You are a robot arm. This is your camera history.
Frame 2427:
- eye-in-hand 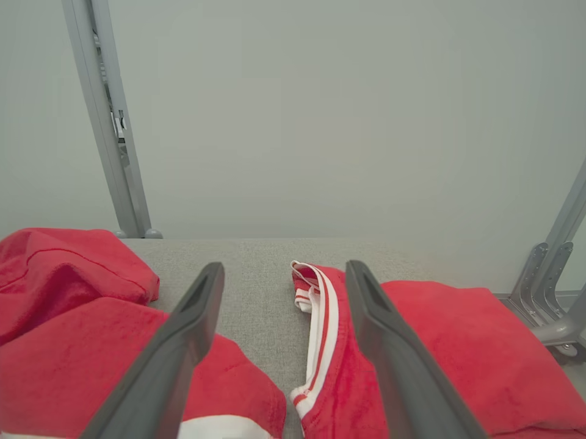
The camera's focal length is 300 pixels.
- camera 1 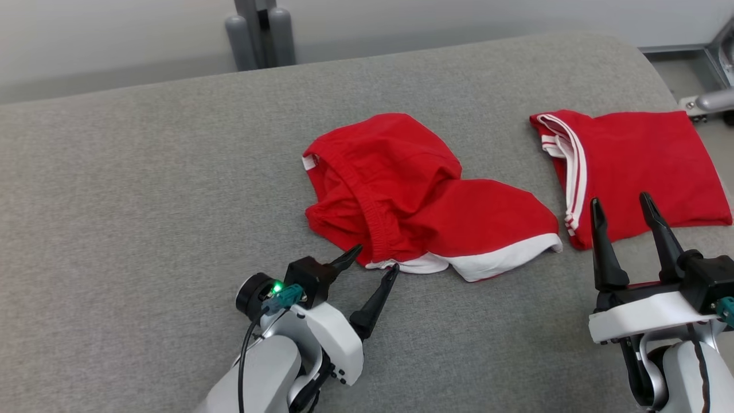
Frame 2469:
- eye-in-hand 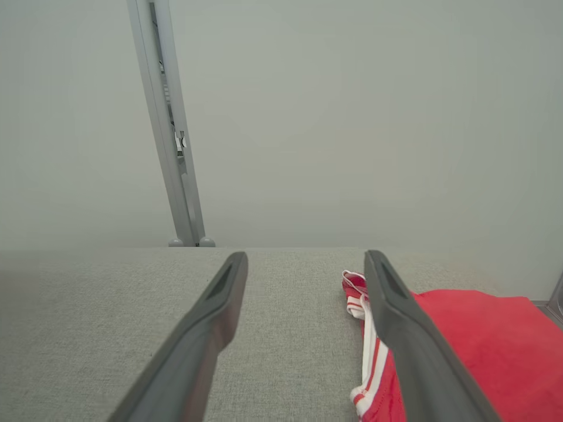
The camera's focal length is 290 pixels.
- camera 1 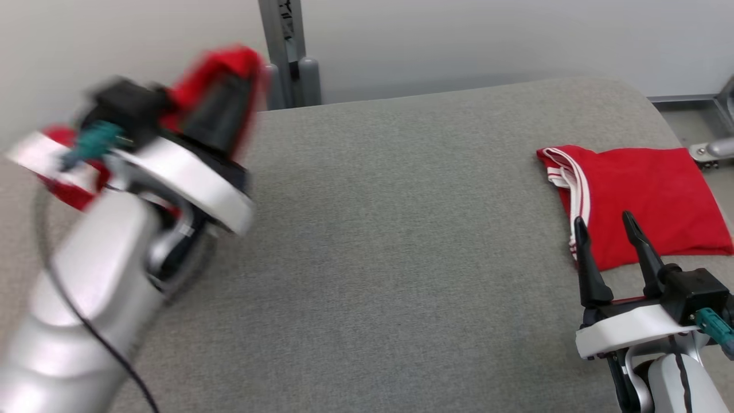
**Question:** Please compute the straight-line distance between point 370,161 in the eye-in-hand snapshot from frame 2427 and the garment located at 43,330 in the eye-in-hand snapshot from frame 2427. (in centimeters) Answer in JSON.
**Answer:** {"estimate_cm": 59.5}

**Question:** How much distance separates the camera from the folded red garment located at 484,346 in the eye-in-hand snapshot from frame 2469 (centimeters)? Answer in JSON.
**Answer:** {"estimate_cm": 21.1}

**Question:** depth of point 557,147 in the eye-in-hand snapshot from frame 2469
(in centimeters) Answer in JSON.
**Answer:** {"estimate_cm": 55.2}

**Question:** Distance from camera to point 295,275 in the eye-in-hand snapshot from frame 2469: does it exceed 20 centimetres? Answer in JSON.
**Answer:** {"estimate": true}

